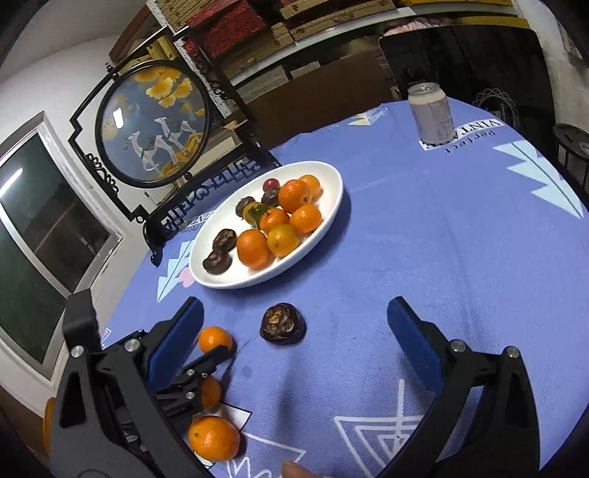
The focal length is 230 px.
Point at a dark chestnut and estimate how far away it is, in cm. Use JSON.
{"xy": [217, 263], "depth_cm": 29.3}
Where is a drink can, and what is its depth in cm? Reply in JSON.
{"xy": [428, 102], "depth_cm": 23.9}
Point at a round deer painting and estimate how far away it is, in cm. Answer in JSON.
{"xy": [152, 121], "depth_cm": 38.8}
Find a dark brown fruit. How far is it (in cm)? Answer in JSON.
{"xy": [225, 239], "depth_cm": 32.6}
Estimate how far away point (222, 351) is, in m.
0.188
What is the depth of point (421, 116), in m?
0.264
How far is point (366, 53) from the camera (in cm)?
74.8
